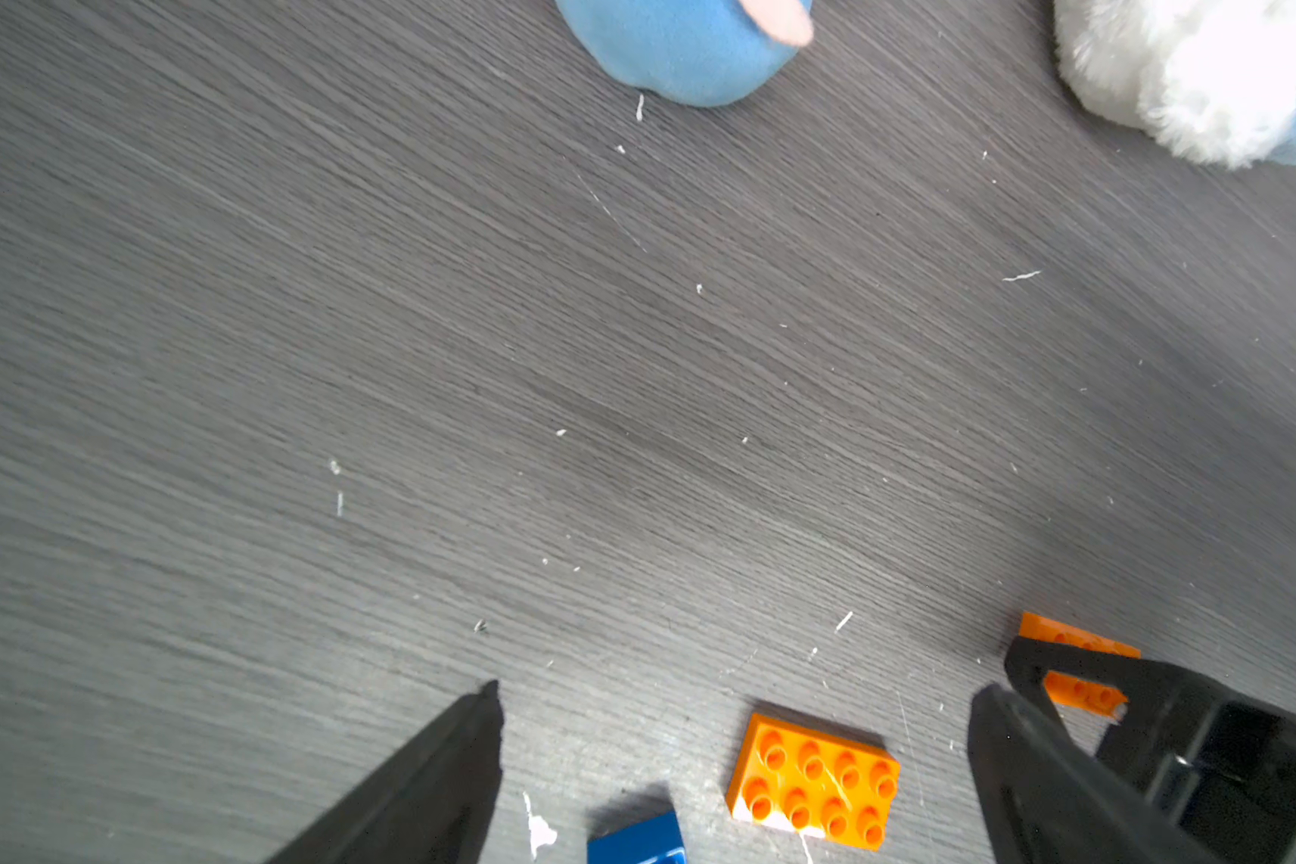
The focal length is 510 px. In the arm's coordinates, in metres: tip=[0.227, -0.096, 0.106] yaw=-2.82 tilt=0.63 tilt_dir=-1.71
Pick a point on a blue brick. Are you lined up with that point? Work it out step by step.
Blue brick: at (639, 859)
Spot straight below the gripper: (645, 611)
Error right in the image: about -0.004 m
Error up in the image: about -0.069 m
Image right, in the arm's axes = (cos(yaw), sin(yaw)) = (cos(-2.82), sin(-2.82)) = (-0.949, -0.316)
Image up, in the arm's axes = (-sin(yaw), cos(yaw)) = (0.316, -0.949)
Move = error right * image right + error up * image up = -0.004 * (-0.949, -0.316) + (-0.069) * (0.316, -0.949) = (-0.018, 0.067) m
Goal = tip + move = (0.227, -0.096) + (-0.018, 0.067) = (0.209, -0.029) m
Length of the move = sqrt((-0.018)^2 + 0.067^2) = 0.069 m
Lined up (within 0.02 m)? 0.069 >= 0.02, so no
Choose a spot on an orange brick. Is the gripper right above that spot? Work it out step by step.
Orange brick: at (815, 777)
Spot straight below the gripper: (645, 611)
Error right in the image: about 0.060 m
Error up in the image: about -0.057 m
Image right, in the arm's axes = (cos(yaw), sin(yaw)) = (cos(-2.82), sin(-2.82)) = (-0.949, -0.316)
Image up, in the arm's axes = (-sin(yaw), cos(yaw)) = (0.316, -0.949)
Move = error right * image right + error up * image up = 0.060 * (-0.949, -0.316) + (-0.057) * (0.316, -0.949) = (-0.075, 0.035) m
Goal = tip + move = (0.227, -0.096) + (-0.075, 0.035) = (0.152, -0.061) m
Length of the move = sqrt((-0.075)^2 + 0.035^2) = 0.083 m
Lined up (within 0.02 m)? 0.083 >= 0.02, so no
